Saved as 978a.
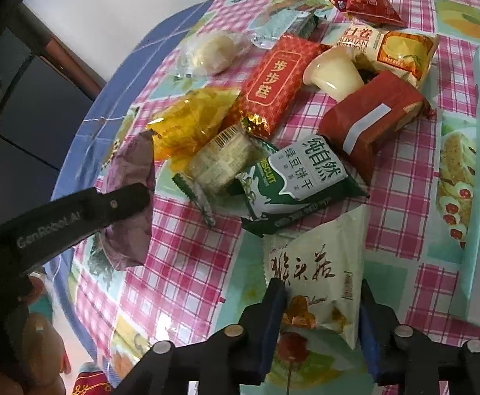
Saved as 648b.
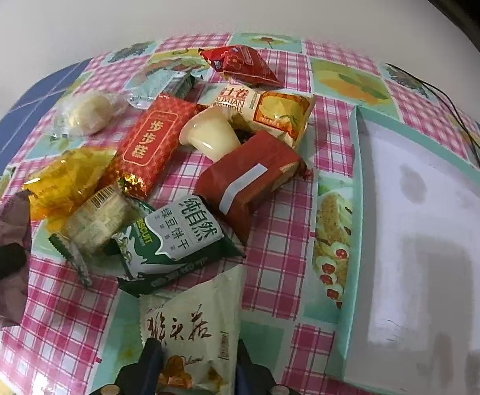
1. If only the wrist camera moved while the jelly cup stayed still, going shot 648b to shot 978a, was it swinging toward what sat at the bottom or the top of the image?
the bottom
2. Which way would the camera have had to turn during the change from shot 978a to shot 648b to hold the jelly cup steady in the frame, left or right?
left
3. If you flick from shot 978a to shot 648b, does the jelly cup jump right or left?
left
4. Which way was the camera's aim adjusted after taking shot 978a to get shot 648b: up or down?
up
